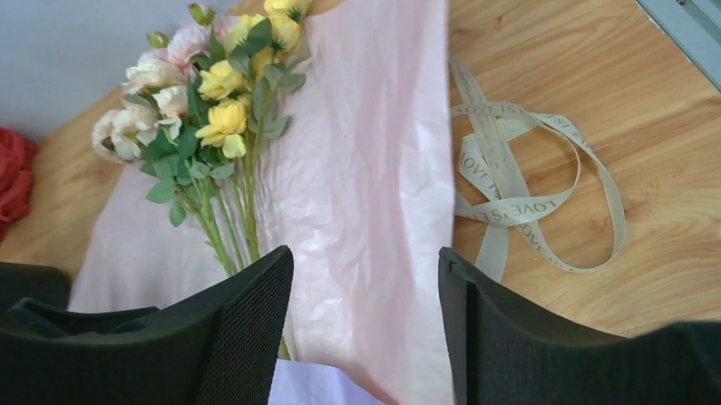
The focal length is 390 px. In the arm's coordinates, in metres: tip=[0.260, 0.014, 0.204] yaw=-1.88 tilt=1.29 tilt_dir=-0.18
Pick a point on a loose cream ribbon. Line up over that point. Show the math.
Loose cream ribbon: pixel (526, 187)
Going straight down, the gripper lands at: (467, 315)
Gap right in the picture ≈ 0.058 m
Gap up in the picture ≈ 0.099 m
Picture right, in the arm's axes = (cos(yaw), sin(yaw)) = (cos(-1.88), sin(-1.88)) = (-0.304, -0.953)
Picture up, in the arm's axes = (-sin(yaw), cos(yaw)) = (0.953, -0.304)
Move = gap right · picture right + gap up · picture up = 0.058 · (-0.304, -0.953) + 0.099 · (0.953, -0.304) = (0.077, -0.085) m
Target = tip + move = (0.260, 0.014) + (0.077, -0.085) = (0.337, -0.071) m
Length of the move = √(0.077² + (-0.085)²) = 0.115 m
Lined up before moving (within 0.02 m)? 0.115 ≥ 0.02, so no
